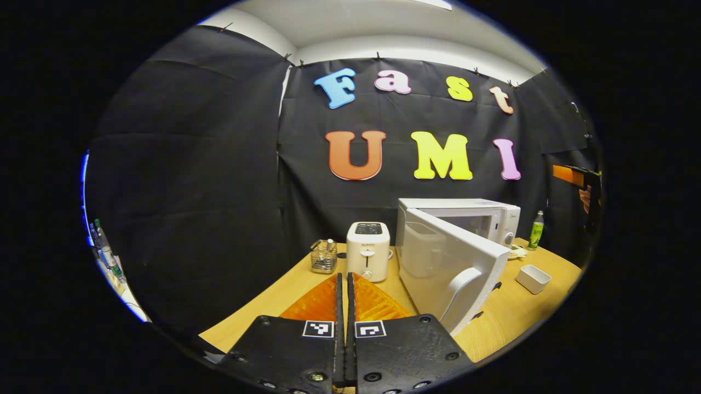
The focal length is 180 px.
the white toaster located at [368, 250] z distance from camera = 0.451m
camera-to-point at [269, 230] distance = 0.815m
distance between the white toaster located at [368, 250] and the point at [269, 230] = 0.586m
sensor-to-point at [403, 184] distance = 0.843m
